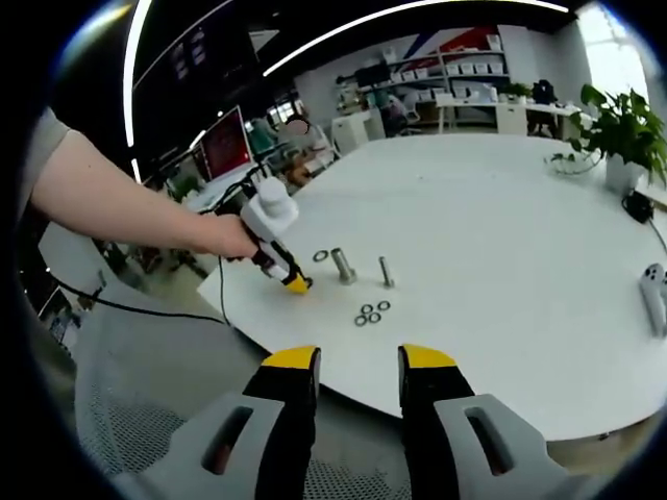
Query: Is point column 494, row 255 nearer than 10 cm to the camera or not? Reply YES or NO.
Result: NO
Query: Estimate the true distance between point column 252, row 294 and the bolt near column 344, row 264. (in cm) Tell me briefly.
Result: approx 22.9 cm
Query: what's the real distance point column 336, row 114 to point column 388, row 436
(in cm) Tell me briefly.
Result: They're about 571.1 cm apart.
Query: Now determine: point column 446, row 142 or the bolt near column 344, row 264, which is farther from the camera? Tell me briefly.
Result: The more distant is point column 446, row 142.
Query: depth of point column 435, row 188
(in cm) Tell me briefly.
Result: Roughly 54.5 cm from the viewpoint.
